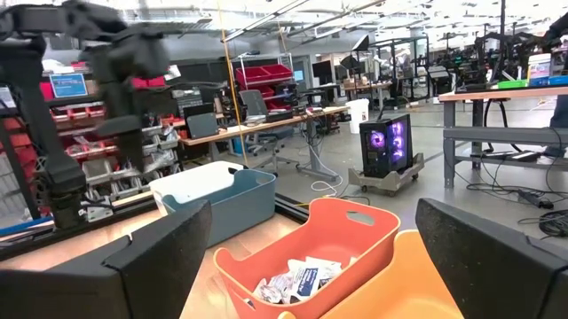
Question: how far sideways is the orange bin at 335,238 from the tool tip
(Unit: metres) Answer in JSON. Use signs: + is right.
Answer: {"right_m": 0.067}

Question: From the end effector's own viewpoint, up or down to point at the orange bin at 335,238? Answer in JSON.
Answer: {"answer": "down"}

